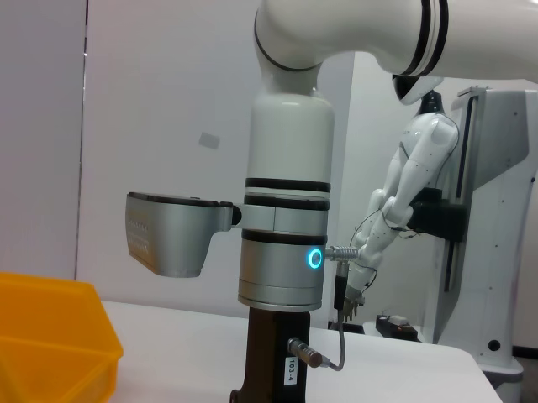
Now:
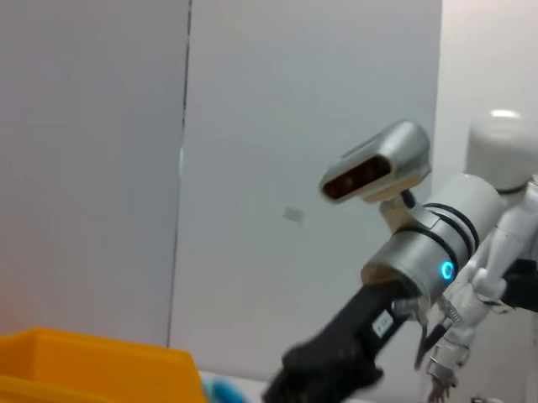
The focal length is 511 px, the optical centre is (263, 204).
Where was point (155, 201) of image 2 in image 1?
[54, 122]
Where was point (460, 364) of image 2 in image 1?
[367, 285]
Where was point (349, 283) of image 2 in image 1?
hidden
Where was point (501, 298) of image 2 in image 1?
[407, 224]
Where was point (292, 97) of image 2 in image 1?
[208, 10]
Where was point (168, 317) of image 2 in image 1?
[75, 247]
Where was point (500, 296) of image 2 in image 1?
[407, 223]
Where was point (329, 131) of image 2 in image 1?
[247, 50]
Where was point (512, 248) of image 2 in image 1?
[420, 178]
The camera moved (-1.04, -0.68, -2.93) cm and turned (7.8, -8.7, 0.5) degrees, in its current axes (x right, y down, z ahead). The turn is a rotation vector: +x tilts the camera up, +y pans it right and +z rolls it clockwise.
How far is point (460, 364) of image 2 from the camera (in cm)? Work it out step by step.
Match in image 1: (367, 285)
Lens distortion: small
Without the rotation = (367, 285) rotated by (-7.8, 8.7, -0.5) degrees = (457, 363)
Shift in x = 457 - 460 = -3 px, too small to triangulate
Depth ≈ 184.0 cm
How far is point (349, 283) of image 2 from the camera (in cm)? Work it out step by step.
Match in image 1: hidden, so can't triangulate
Depth ≈ 76.3 cm
